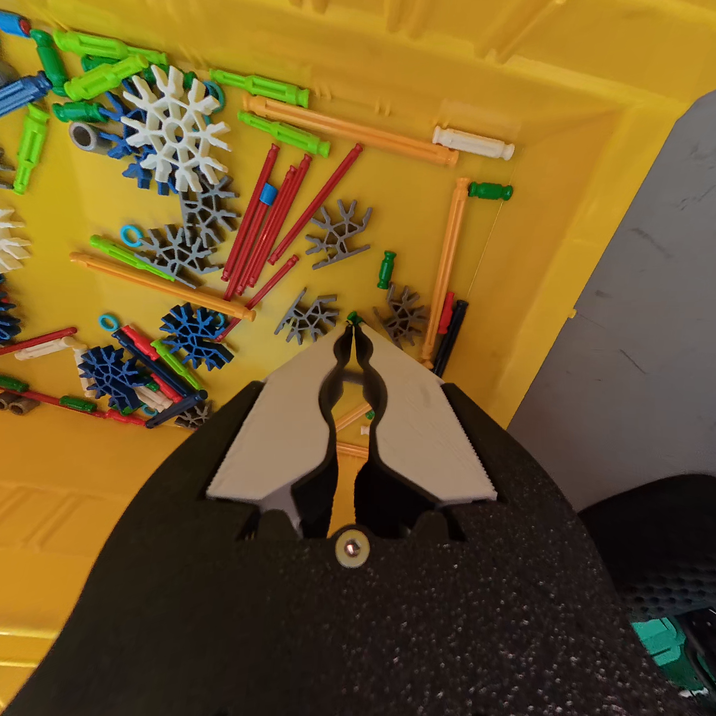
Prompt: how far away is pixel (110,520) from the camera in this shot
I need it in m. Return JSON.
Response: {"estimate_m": 0.143}

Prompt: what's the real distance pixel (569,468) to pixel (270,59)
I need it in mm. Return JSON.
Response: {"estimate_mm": 278}

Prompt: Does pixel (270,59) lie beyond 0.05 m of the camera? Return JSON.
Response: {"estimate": true}

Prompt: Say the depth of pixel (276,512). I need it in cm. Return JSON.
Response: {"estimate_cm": 6.0}

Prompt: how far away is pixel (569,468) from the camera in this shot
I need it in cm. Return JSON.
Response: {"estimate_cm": 21.5}

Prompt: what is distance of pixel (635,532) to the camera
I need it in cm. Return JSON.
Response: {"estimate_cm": 22.9}

